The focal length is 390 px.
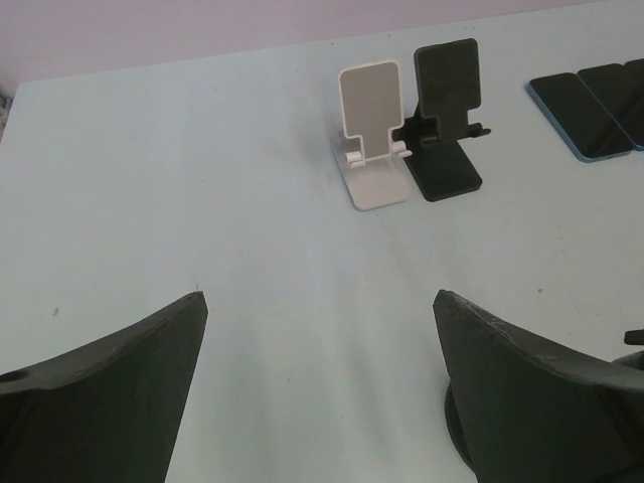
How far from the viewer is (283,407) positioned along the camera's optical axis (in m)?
0.332

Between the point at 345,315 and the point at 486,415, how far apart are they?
0.900ft

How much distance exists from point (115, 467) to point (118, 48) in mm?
610

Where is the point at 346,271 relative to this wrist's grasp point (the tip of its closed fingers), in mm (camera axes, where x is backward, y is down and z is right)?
(-247, 9, 23)

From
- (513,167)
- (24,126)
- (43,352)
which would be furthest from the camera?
(24,126)

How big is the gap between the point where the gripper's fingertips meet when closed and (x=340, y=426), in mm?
220

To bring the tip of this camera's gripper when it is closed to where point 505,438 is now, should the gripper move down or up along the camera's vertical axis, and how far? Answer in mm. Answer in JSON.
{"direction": "down", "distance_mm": 27}

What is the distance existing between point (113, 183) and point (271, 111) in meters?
0.215

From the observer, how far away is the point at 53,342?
36.3 centimetres

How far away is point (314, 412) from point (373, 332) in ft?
0.287

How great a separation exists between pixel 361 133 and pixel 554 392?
361 millimetres

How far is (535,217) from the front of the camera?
0.425m

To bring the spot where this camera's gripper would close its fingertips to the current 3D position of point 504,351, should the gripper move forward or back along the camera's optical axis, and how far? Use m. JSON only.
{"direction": "back", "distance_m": 0.061}

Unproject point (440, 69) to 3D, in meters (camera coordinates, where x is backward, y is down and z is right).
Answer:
(-0.384, -0.172, 0.113)

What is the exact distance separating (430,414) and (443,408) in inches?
0.49

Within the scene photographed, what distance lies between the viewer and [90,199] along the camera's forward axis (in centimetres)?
44.7

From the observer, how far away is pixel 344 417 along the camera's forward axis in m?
0.327

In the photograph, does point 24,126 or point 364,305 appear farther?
point 24,126

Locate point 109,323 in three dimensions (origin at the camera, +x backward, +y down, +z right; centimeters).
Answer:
(-37.2, 7.5, -20.6)

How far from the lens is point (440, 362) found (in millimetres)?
349

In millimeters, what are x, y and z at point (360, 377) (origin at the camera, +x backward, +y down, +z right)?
(-343, 116, 31)

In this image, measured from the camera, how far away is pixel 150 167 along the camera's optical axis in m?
0.471

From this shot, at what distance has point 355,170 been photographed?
1.493 feet

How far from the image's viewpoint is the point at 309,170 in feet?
1.523

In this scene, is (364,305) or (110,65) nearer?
(364,305)

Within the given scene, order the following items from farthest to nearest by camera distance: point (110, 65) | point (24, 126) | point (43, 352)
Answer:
point (110, 65), point (24, 126), point (43, 352)

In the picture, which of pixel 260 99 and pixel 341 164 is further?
pixel 260 99
